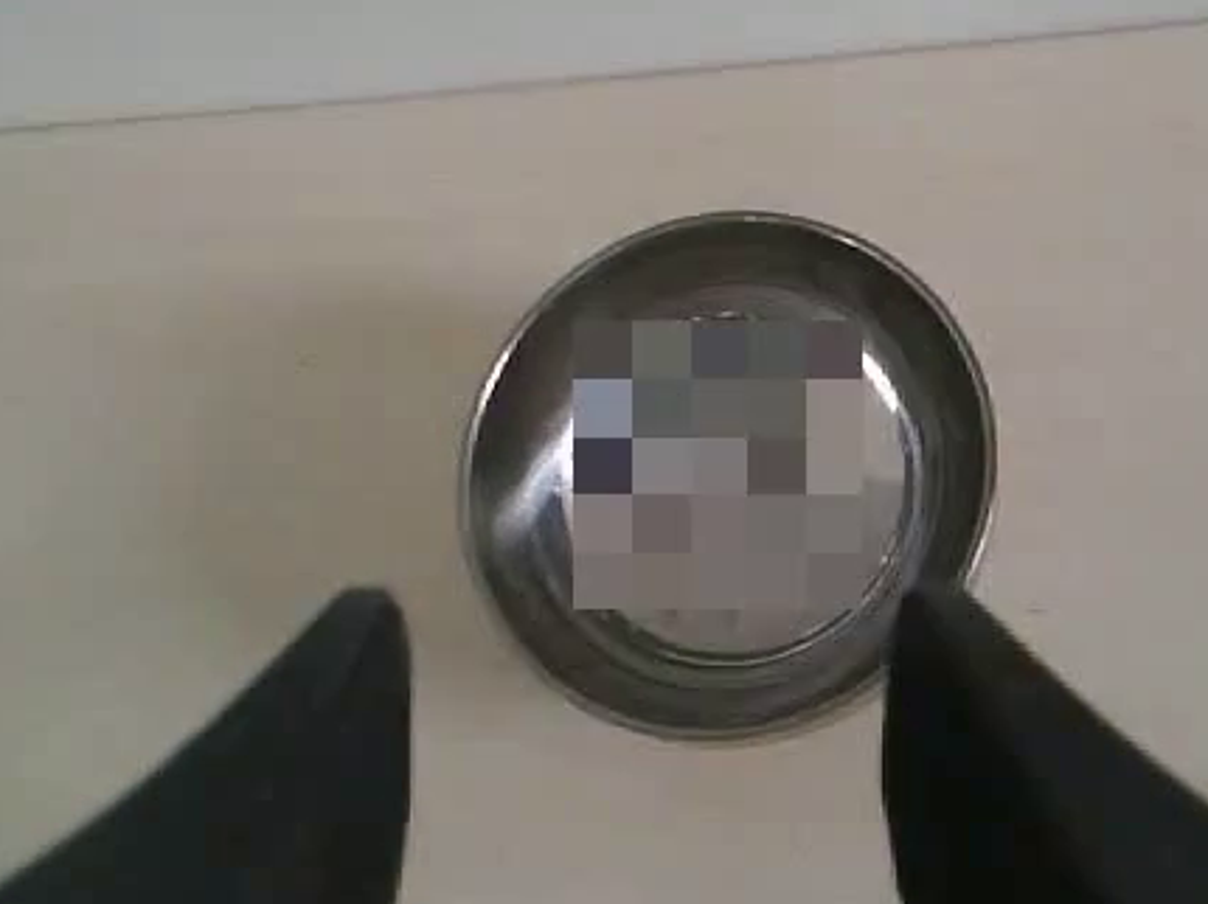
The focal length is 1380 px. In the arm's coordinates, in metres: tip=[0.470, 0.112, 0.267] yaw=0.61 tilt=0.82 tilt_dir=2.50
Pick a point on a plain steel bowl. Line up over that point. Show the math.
Plain steel bowl: at (729, 475)
Spot straight below the gripper: (956, 846)
Offset right in the image: about -0.057 m
Offset up in the image: about 0.102 m
Image right, in the arm's axes = (cos(yaw), sin(yaw)) = (cos(0.61), sin(0.61)) = (0.820, 0.573)
Image up, in the arm's axes = (-sin(yaw), cos(yaw)) = (-0.573, 0.820)
Move = offset right * image right + offset up * image up = -0.057 * (0.820, 0.573) + 0.102 * (-0.573, 0.820) = (-0.105, 0.051) m
Target = tip + move = (0.470, 0.112) + (-0.105, 0.051) = (0.365, 0.163) m
Distance to move = sqrt((-0.105)^2 + 0.051^2) = 0.117 m
Already lined up (within 0.02 m)? 0.117 >= 0.02, so no
